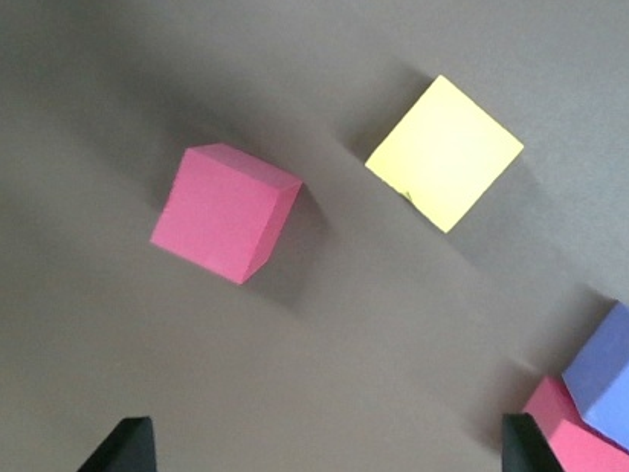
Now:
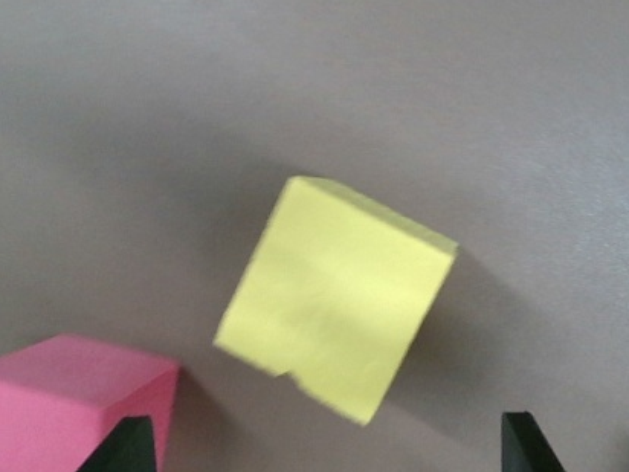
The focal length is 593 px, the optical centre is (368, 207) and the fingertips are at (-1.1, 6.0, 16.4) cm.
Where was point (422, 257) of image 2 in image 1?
[504, 142]
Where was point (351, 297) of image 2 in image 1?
[455, 156]
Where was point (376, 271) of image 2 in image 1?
[474, 144]
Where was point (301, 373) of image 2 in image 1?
[413, 195]
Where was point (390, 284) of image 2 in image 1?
[480, 153]
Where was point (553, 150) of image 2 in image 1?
[589, 98]
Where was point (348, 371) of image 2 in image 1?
[441, 201]
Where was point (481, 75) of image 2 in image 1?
[557, 37]
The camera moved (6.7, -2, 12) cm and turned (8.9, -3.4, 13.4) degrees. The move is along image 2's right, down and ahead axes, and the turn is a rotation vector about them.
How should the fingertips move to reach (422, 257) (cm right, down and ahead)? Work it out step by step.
In image 1: (504, 142)
Lens distortion: small
With the camera's turn undone = (504, 142) rotated by (-8.9, 3.4, -13.4) degrees = (532, 199)
Parallax in x = 532 - 422 = 110 px
Pixels from centre = 532 - 368 = 164 px
Depth = (focal length * move right - pixels from centre * move ahead) / parallax = (593 * 6.7 - 164 * 12) / 110 = (3973.1 - 1968) / 110 = 2005.1 / 110 = 18.2 cm
Right of the camera = (x - centre x) * depth / focal length = (422 - 368) * 18.2 / 593 = 1.7 cm
Down from the camera = (y - centre y) * depth / focal length = (257 - 207) * 18.2 / 593 = 1.5 cm
Offset = (right, down, depth) - fingertips = (1.7, 1.5, 18.2) - (-1.1, 6.0, 16.4) = (2.8, -4.5, 1.8) cm
Is that point where the fingertips would close? no
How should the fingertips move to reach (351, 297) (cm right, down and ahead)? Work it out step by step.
In image 1: (455, 156)
Lens distortion: small
With the camera's turn undone = (455, 156) rotated by (-8.9, 3.4, -13.4) degrees = (487, 224)
Parallax in x = 487 - 351 = 136 px
Pixels from centre = 487 - 368 = 119 px
Depth = (focal length * move right - pixels from centre * move ahead) / parallax = (593 * 6.7 - 119 * 12) / 136 = (3973.1 - 1428) / 136 = 2545.1 / 136 = 18.7 cm
Right of the camera = (x - centre x) * depth / focal length = (351 - 368) * 18.7 / 593 = -0.5 cm
Down from the camera = (y - centre y) * depth / focal length = (297 - 207) * 18.7 / 593 = 2.8 cm
Offset = (right, down, depth) - fingertips = (-0.5, 2.8, 18.7) - (-1.1, 6.0, 16.4) = (0.6, -3.2, 2.3) cm
Is that point where the fingertips would close? no
